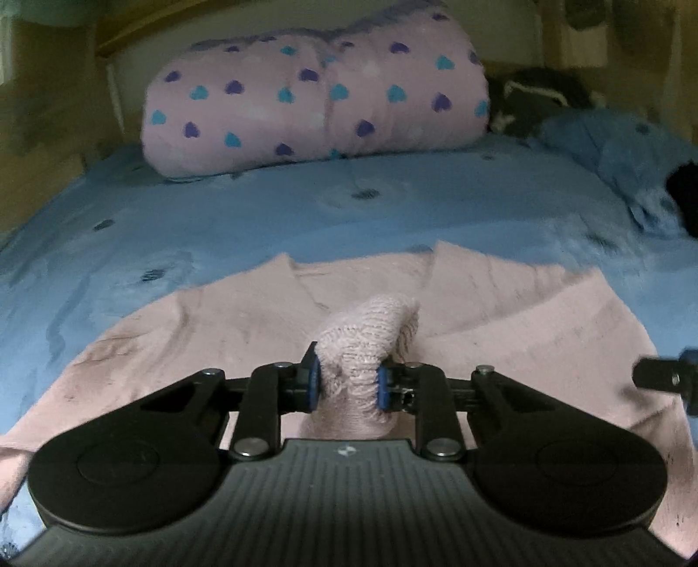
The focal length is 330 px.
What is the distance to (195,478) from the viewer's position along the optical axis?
0.153 feet

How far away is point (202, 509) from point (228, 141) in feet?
2.464

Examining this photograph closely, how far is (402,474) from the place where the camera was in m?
0.052

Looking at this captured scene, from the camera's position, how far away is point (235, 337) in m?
0.267

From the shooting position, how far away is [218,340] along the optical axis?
266 millimetres

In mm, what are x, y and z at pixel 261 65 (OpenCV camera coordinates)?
(-202, -478, 614)

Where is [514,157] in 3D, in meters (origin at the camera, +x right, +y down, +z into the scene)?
(0.400, -0.286, 0.683)

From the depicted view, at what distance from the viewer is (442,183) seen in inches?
22.10

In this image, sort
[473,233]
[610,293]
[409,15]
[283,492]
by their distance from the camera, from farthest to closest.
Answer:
[409,15], [473,233], [610,293], [283,492]

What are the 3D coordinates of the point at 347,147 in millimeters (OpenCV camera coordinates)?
(-6, -288, 697)

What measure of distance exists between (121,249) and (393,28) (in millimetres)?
760

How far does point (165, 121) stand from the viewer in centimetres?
62.2

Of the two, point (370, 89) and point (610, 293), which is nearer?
point (610, 293)

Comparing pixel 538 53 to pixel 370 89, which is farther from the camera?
pixel 538 53

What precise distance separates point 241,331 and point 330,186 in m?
0.398

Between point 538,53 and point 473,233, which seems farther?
point 538,53

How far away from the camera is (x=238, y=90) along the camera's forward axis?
61.1cm

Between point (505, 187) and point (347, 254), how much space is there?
0.346 metres

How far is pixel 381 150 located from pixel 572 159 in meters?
0.487

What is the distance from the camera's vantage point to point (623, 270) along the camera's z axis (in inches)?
11.12

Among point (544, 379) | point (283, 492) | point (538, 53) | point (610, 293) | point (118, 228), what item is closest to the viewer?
point (283, 492)

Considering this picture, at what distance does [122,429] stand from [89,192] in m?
1.219

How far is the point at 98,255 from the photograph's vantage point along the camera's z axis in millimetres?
461
